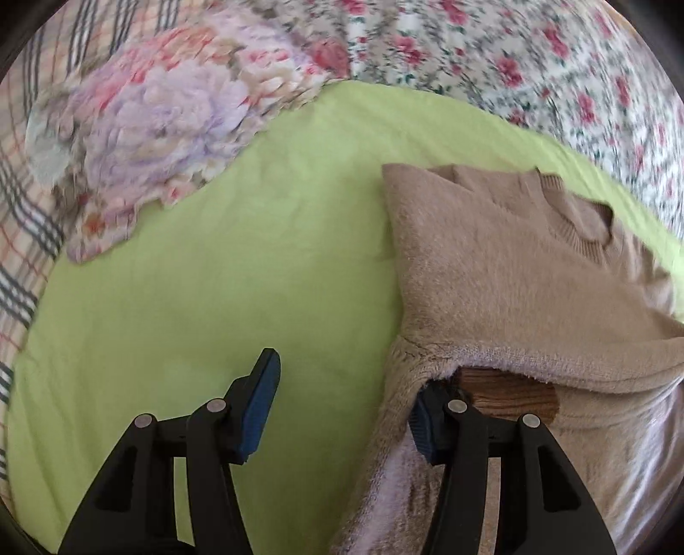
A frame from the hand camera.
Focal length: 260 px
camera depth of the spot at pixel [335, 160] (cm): 26.1
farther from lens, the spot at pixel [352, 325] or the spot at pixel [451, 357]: spot at pixel [352, 325]
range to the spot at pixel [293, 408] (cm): 14.1
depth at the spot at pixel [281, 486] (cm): 11.2
